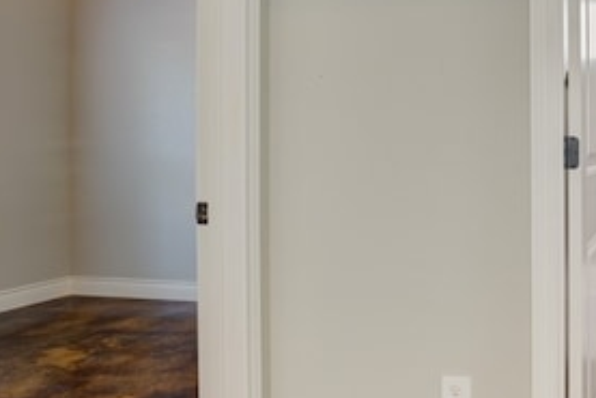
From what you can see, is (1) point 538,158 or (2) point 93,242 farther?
(2) point 93,242

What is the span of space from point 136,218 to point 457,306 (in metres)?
4.00

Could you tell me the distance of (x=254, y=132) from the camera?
1.86 m

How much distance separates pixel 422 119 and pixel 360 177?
0.22 meters

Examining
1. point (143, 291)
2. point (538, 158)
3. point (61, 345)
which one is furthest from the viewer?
point (143, 291)

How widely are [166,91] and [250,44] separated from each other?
3.62 meters

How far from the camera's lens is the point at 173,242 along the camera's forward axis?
538 centimetres

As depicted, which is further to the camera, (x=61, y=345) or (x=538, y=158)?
(x=61, y=345)

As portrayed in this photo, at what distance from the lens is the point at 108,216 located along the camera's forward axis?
5589 millimetres

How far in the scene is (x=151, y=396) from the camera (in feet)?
10.9

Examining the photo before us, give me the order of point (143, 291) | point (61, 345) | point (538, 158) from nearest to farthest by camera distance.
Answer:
point (538, 158)
point (61, 345)
point (143, 291)

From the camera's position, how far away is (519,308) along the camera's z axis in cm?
173

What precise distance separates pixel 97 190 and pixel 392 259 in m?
4.12

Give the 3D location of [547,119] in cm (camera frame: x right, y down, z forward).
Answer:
(59, -19, 167)

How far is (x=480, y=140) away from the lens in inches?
69.0

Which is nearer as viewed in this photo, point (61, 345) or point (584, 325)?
point (584, 325)

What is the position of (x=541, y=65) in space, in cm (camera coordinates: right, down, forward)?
(57, -32, 166)

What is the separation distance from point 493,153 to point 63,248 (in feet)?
14.8

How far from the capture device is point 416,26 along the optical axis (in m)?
1.81

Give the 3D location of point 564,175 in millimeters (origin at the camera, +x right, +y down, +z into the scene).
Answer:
(655, -58, 1725)

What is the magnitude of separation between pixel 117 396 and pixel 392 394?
5.95ft

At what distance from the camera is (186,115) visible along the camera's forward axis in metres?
5.29

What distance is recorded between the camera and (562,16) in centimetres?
166
